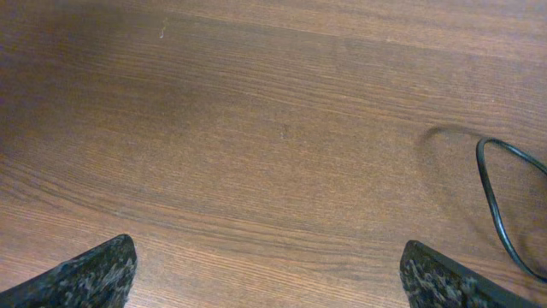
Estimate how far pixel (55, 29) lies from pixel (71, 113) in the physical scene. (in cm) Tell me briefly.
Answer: Close to 13.9 centimeters.
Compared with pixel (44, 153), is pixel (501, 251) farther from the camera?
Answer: No
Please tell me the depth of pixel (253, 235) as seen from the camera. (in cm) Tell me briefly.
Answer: 28.1 centimeters or so.
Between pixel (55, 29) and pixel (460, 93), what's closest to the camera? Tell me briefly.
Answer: Should be pixel (460, 93).
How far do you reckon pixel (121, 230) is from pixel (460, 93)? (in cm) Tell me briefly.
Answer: Around 40.3 centimeters.
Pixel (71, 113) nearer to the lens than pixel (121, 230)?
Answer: No
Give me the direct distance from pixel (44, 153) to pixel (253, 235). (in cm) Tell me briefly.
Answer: approx 26.5 centimeters
